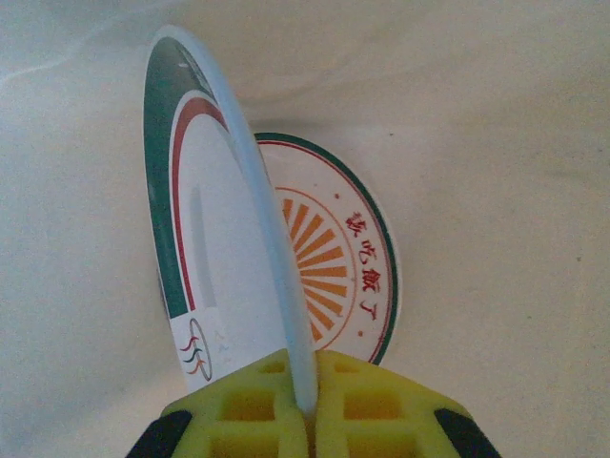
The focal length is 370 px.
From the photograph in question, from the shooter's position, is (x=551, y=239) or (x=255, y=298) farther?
(x=551, y=239)

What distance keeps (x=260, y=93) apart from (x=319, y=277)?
134mm

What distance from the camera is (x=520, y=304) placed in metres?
0.192

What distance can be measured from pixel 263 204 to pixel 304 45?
211 mm

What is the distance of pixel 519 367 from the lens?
0.193 m

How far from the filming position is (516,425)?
19.5 cm

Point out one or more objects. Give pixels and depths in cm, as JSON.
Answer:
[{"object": "plate", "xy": [214, 239], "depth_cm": 16.3}, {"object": "plastic bin", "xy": [477, 94], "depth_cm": 19.6}]

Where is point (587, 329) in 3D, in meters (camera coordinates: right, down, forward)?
(0.136, 0.047, 0.179)

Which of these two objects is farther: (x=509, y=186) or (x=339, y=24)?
(x=339, y=24)

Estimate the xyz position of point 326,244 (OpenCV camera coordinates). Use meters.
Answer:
(0.012, 0.007, 0.230)

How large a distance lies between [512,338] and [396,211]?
3.59 inches

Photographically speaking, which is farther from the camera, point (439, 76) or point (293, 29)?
point (293, 29)

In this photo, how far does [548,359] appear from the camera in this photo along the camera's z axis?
187mm

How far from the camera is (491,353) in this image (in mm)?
199

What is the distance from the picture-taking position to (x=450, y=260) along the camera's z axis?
207 millimetres

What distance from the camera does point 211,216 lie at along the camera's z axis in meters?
0.160

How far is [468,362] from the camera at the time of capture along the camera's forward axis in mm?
205

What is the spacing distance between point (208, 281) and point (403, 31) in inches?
6.91
